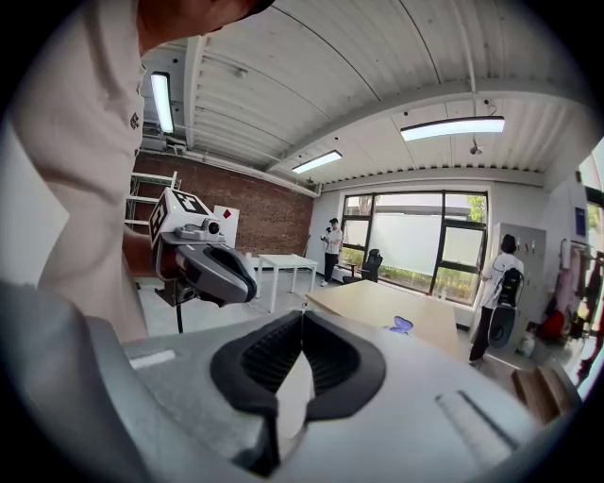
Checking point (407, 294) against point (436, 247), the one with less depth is point (407, 294).
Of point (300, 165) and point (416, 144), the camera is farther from point (300, 165).
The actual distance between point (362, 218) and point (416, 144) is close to 8.2 ft.
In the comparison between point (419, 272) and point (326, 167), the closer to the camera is point (419, 272).
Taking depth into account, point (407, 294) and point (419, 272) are 7.3 ft apart.
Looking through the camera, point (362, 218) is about 13.4 ft away.
